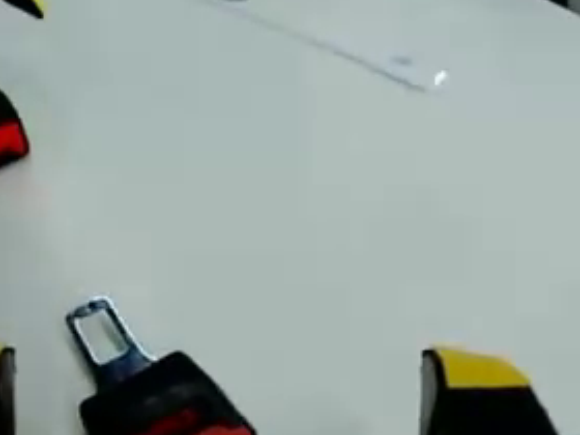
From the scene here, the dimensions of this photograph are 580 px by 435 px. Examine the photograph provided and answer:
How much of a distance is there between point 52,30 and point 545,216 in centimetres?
46.6

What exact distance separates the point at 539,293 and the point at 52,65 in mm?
399

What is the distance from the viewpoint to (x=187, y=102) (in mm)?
298

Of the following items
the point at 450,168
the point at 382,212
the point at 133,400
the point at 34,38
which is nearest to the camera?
the point at 133,400

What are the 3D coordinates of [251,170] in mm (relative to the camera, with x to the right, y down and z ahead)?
(-23, -28, 258)

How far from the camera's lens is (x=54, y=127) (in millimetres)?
261

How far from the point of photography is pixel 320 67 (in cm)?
35.8

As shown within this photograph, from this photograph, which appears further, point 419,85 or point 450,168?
point 419,85

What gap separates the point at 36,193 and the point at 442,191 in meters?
0.247

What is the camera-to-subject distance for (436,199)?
0.263 meters

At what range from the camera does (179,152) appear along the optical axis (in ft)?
0.854

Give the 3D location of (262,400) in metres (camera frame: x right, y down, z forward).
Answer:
(-0.009, 0.075, 0.168)

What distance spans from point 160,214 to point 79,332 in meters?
0.079

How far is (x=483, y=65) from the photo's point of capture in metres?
0.415

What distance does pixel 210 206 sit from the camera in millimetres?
235

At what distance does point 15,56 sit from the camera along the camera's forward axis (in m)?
0.321

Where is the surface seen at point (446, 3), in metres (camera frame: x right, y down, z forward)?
(0.238, -0.293, 0.548)

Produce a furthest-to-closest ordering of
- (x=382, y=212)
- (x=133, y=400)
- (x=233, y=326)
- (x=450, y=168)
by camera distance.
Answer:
(x=450, y=168) > (x=382, y=212) > (x=233, y=326) > (x=133, y=400)

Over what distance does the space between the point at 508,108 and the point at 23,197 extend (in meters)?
0.391

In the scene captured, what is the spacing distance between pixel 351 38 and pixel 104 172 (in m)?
0.284

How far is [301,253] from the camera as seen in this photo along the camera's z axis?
0.222 meters

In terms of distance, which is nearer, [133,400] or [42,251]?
[133,400]
